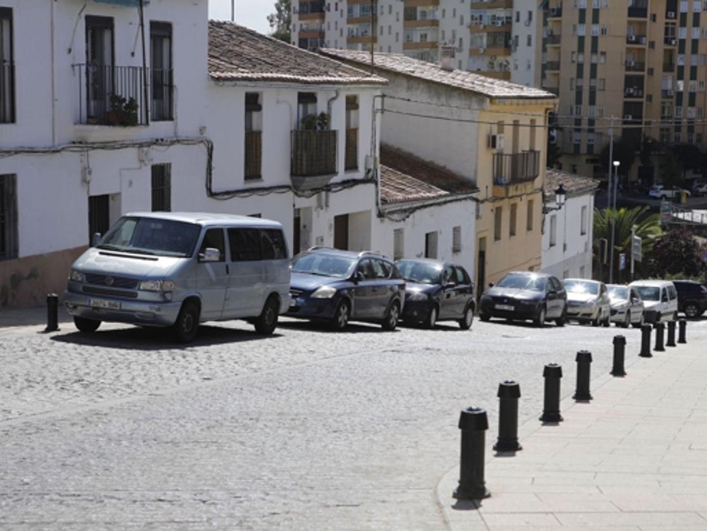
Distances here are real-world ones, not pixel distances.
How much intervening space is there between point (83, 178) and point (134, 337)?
668 cm

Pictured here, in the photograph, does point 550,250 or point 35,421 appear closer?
point 35,421

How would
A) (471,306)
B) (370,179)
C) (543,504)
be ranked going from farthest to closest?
(370,179)
(471,306)
(543,504)

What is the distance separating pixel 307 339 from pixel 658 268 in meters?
54.0

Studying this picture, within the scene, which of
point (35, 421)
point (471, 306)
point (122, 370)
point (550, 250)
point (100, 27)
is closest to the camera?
point (35, 421)

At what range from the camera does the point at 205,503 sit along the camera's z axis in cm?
872

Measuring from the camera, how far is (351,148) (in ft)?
116

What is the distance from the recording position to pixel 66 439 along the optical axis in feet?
35.4

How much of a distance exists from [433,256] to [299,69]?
925 cm

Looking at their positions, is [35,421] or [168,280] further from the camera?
[168,280]

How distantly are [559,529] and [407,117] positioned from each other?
35.8 metres

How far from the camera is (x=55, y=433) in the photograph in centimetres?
1103

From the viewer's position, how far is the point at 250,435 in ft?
37.1

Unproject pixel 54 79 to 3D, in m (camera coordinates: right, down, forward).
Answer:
(-5.46, -3.40, 22.94)

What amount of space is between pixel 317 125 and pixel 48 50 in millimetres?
10671

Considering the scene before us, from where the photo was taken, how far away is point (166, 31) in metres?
26.8

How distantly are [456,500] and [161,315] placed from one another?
8723mm

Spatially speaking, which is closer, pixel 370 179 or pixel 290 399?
pixel 290 399

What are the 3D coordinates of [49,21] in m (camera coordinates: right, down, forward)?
(-5.51, -4.41, 22.75)

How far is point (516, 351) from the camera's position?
2134 centimetres

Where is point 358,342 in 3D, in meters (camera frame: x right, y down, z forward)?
(0.08, 1.26, 20.53)

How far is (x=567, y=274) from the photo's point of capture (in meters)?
56.3

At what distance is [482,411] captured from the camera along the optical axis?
28.6ft
